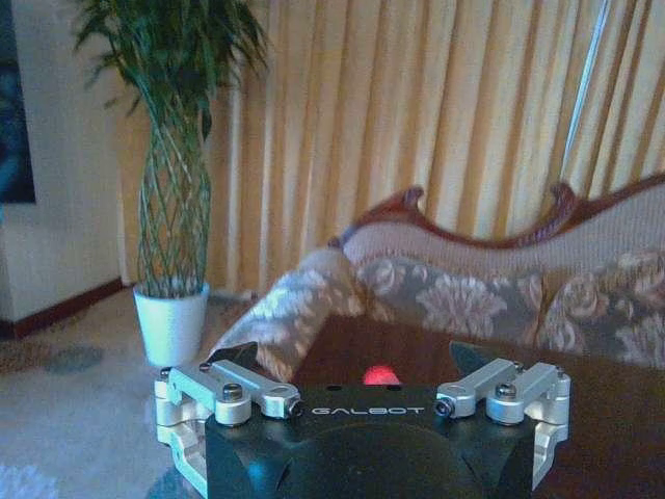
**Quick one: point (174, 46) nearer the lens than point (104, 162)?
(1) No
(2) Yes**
2

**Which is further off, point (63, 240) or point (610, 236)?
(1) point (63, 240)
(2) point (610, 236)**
1

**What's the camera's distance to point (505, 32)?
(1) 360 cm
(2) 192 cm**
2

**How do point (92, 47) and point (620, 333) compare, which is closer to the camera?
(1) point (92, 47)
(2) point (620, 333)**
2

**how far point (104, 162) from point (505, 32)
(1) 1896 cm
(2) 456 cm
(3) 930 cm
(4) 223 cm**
4

